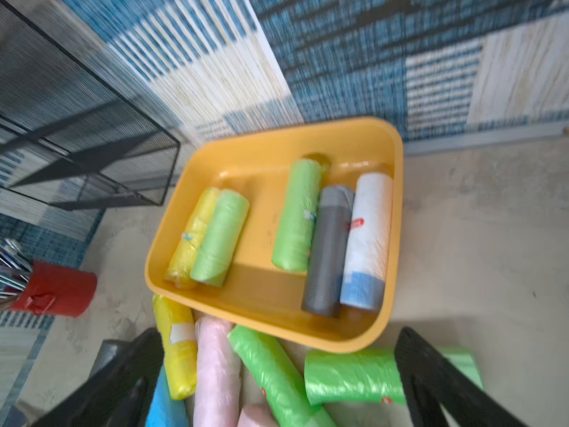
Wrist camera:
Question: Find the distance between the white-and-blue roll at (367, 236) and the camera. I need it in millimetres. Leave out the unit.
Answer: 266

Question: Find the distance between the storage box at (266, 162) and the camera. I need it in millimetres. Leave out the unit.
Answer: 414

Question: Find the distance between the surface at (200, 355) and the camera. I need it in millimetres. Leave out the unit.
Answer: 295

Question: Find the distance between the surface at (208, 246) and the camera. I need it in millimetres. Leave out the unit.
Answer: 353

